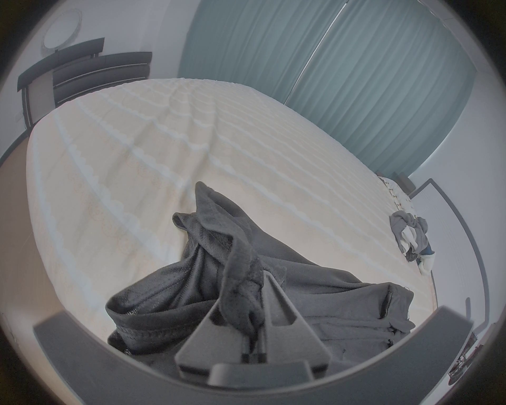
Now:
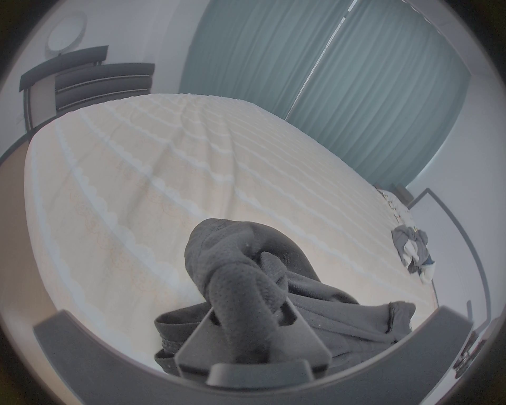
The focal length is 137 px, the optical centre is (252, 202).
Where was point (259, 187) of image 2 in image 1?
[237, 156]
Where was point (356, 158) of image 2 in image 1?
[357, 144]
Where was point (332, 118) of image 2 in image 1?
[332, 103]
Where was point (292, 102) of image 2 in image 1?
[292, 86]
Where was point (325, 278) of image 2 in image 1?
[300, 248]
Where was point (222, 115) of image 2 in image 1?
[213, 96]
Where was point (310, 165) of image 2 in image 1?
[302, 144]
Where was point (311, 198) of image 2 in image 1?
[295, 172]
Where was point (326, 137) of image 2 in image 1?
[327, 122]
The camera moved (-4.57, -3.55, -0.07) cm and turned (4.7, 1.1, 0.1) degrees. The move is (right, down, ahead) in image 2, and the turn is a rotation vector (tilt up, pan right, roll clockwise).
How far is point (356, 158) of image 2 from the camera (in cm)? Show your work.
Same point in image 1: (357, 144)
Lens distortion: too large to triangulate
Estimated depth ~ 127.0 cm
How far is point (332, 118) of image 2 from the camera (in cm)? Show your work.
Same point in image 1: (332, 103)
Lens distortion: too large to triangulate
Estimated depth ~ 116.4 cm
